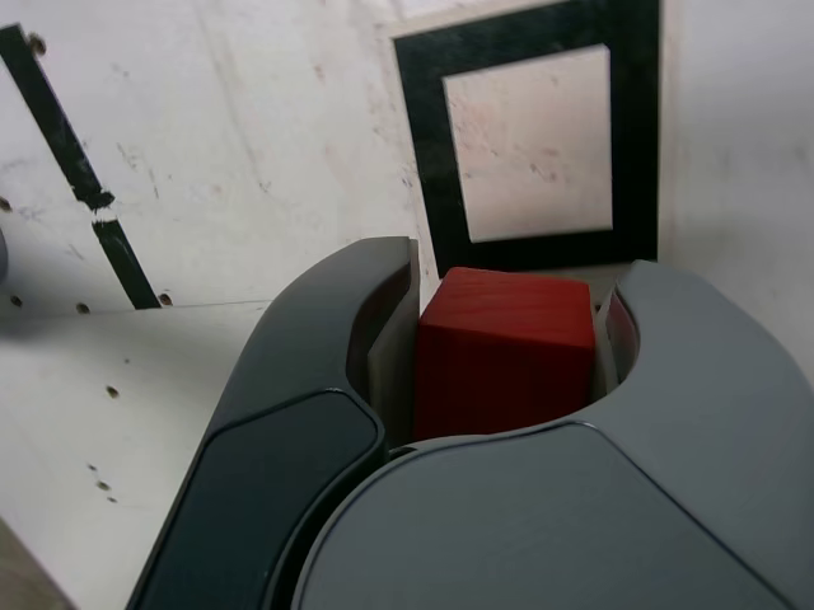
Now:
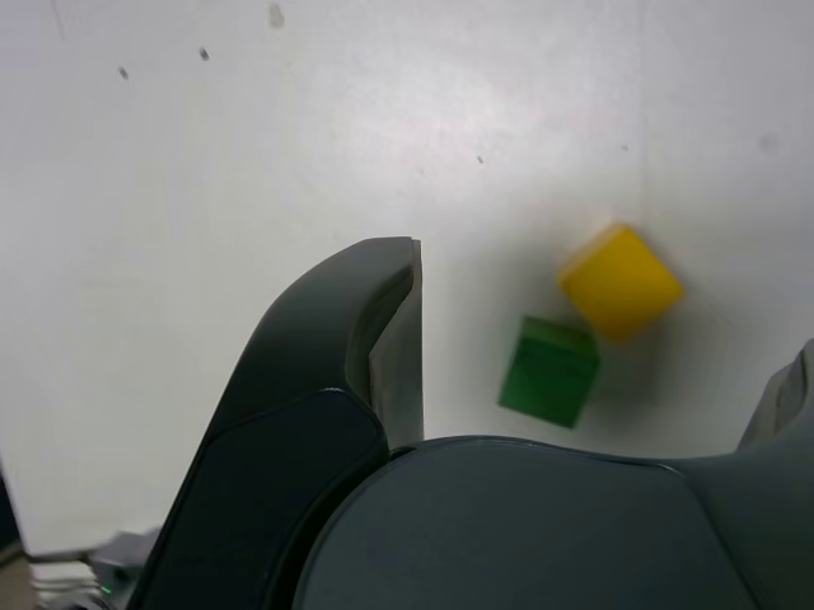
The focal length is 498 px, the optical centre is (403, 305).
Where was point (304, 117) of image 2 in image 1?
out of view
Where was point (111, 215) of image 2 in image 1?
out of view
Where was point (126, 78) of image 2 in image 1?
out of view
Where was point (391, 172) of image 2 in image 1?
out of view
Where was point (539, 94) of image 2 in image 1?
out of view
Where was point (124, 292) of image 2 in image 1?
out of view
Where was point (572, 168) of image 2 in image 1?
out of view
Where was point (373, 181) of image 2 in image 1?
out of view
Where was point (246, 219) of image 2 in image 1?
out of view
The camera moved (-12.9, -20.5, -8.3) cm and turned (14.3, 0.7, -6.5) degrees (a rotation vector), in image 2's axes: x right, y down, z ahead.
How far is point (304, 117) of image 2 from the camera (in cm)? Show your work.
In image 1: out of view, so can't triangulate
Depth by eye ~ 28.0 cm
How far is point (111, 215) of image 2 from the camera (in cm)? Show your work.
In image 1: out of view, so can't triangulate
Depth by eye ~ 32.9 cm
